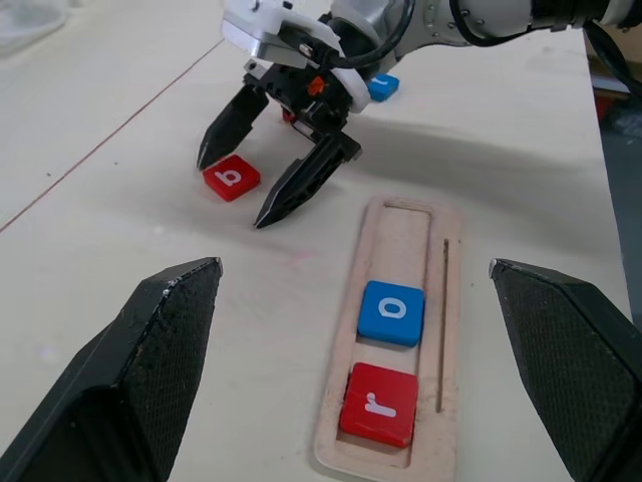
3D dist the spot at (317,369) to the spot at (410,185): 5.7 in.
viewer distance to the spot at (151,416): 2.6 in.
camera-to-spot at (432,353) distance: 7.6 in.
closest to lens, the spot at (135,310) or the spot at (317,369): The spot at (135,310).
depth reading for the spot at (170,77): 14.0 in.
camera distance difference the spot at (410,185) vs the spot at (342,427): 4.0 in.
